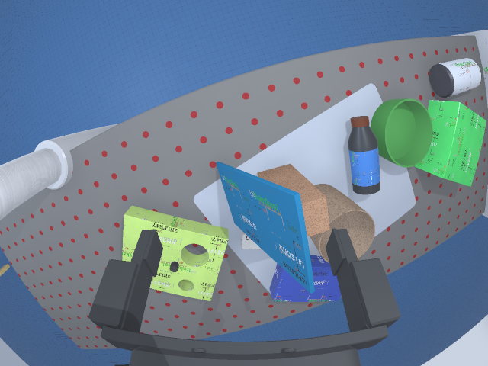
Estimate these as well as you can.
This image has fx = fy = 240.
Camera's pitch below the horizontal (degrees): 72
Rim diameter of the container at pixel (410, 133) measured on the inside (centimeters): 11.1
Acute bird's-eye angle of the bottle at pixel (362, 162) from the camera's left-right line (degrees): 76
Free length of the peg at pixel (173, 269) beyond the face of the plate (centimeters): 1.3
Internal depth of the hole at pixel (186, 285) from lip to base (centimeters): 3.0
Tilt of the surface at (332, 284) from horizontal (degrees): 0
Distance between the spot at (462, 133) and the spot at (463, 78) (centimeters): 10.5
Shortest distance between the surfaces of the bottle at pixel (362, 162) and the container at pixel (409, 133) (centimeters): 0.6
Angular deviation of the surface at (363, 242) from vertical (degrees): 0
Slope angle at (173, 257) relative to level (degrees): 1
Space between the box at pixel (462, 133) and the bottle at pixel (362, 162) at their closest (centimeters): 11.3
